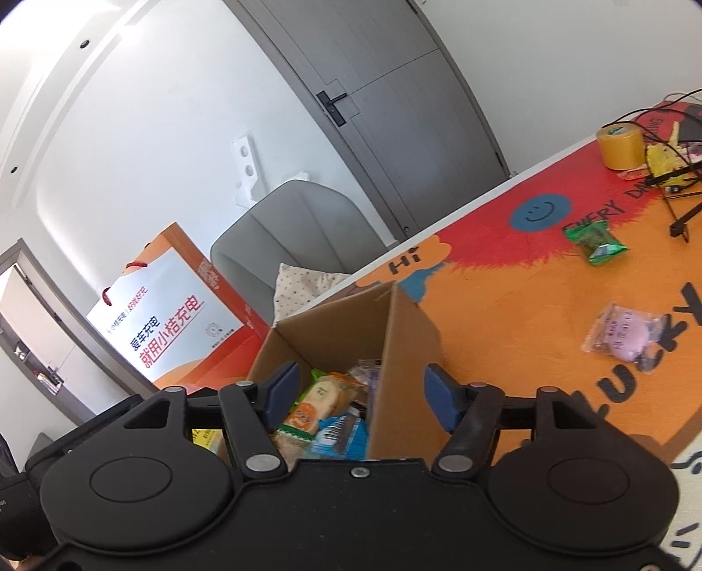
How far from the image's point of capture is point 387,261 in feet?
1.796

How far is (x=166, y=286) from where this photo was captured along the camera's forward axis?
0.418 m

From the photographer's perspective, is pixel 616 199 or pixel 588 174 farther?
pixel 588 174

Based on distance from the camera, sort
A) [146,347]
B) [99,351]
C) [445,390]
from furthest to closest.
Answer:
[99,351] > [146,347] > [445,390]

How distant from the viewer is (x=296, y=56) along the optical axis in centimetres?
147.2

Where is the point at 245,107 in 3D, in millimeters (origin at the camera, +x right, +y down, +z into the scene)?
(-661, -1047, 1591)

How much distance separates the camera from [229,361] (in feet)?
1.612

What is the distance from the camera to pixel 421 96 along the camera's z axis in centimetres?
163.6

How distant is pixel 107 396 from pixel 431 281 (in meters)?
3.275

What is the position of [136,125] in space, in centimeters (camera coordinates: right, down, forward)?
(-142.2, -103.9, 152.0)

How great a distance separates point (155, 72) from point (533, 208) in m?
2.155

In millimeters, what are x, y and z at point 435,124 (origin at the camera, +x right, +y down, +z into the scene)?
(438, -975, 1727)

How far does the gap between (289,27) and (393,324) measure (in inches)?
75.58

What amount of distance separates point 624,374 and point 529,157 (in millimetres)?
1646

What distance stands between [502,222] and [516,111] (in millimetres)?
1273

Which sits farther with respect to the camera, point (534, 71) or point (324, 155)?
point (324, 155)

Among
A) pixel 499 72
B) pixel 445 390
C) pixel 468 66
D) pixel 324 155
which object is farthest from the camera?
pixel 324 155

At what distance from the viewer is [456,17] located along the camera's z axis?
1113 millimetres

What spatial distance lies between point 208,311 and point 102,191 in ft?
6.956

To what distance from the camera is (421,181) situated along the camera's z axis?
190.7 centimetres

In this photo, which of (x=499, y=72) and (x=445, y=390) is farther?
(x=499, y=72)

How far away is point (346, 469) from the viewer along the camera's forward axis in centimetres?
5.6

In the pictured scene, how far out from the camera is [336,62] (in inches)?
59.45
